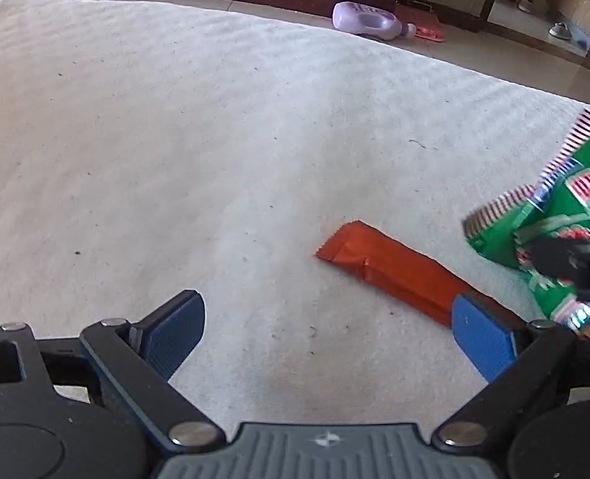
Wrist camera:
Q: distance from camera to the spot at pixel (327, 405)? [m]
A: 0.170m.
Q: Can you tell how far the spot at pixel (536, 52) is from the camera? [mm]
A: 2049mm.
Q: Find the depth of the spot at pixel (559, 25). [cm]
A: 247.9cm.
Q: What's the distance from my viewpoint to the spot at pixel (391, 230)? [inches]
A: 9.6in.
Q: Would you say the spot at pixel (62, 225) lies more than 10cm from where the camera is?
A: Yes.
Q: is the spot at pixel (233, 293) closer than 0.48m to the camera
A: Yes.
